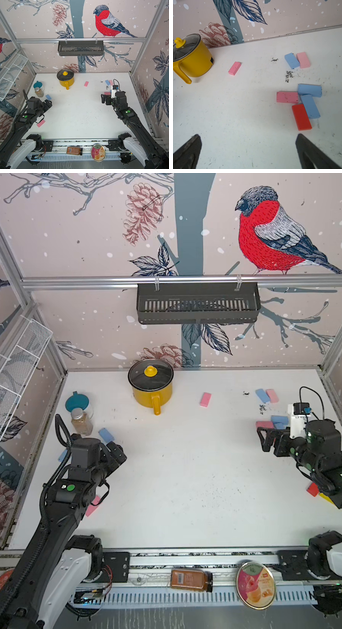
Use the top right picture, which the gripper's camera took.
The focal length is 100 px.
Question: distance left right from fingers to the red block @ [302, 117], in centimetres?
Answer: Just about 13.9 centimetres to the right.

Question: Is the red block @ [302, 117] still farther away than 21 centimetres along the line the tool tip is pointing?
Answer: No.

